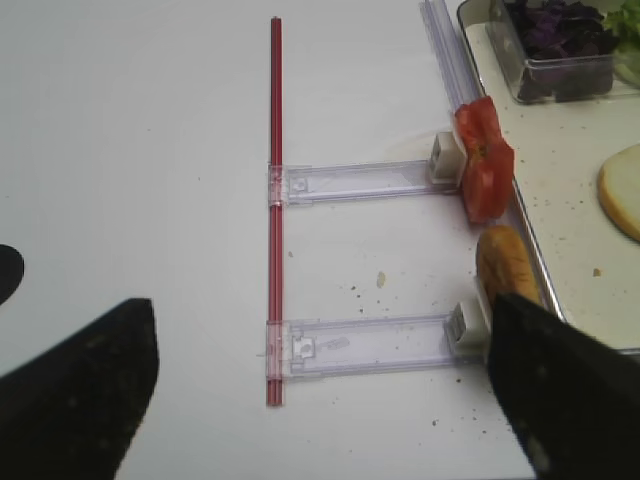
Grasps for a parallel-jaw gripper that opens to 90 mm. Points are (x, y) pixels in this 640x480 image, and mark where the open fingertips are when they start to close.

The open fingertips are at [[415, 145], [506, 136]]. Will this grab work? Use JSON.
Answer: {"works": true}

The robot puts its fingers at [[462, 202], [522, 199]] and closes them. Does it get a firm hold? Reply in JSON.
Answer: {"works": true}

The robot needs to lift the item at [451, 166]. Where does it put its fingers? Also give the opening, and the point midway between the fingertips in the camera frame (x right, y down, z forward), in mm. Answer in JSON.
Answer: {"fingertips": [[410, 164], [524, 157]], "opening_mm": 84, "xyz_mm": [108, -42, 365]}

